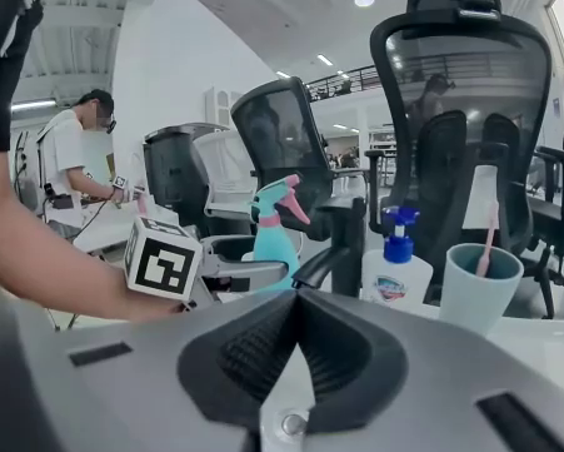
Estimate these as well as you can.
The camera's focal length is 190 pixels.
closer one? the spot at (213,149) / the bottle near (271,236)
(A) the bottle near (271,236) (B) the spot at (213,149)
A

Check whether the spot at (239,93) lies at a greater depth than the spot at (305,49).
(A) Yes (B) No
B

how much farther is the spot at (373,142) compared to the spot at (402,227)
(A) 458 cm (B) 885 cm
A

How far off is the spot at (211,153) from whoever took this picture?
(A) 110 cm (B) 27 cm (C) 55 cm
A

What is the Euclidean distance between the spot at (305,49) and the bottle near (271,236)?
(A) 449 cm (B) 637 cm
B

